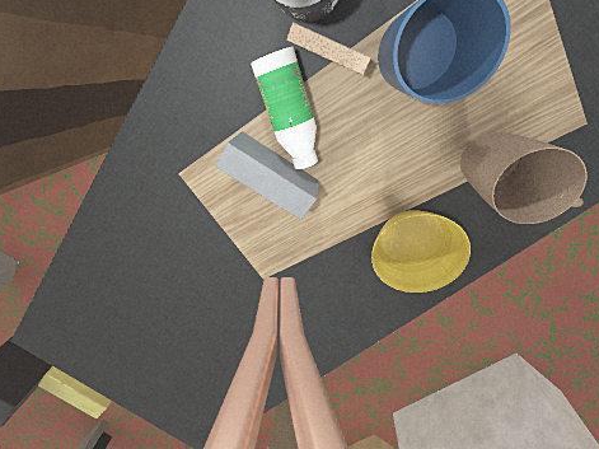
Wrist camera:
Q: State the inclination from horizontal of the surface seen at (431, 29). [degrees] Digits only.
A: 0
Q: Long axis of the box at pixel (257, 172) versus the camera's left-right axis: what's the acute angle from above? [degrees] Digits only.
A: 33
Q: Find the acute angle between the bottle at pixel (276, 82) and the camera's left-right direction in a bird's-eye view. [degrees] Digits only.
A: 72
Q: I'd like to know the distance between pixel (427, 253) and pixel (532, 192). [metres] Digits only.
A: 0.144
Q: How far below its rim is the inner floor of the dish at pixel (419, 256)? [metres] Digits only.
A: 0.047
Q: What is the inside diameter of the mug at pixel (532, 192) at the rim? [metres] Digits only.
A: 0.073
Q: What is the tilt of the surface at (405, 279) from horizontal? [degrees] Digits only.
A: 71
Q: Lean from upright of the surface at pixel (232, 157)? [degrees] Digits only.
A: 90
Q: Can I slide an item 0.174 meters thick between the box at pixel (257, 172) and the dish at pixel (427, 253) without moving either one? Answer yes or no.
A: No.
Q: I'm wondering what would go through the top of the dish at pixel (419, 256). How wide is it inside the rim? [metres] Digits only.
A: 0.115
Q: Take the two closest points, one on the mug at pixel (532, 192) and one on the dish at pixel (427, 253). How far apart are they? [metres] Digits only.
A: 0.040
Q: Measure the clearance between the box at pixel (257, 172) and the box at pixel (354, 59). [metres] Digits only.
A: 0.118
